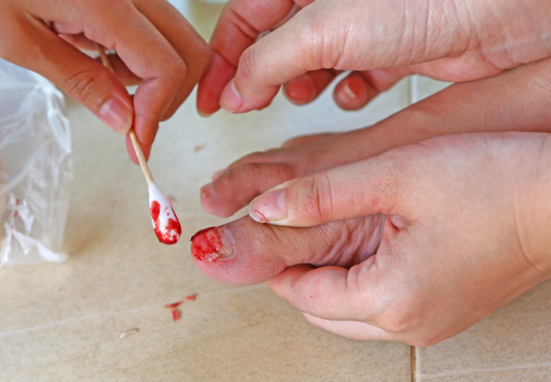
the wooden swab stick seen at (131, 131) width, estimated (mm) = 2
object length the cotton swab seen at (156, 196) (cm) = 7.4
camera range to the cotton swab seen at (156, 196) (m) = 0.242
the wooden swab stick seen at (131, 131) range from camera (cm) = 26.4
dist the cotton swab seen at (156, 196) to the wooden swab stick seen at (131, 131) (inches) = 1.4
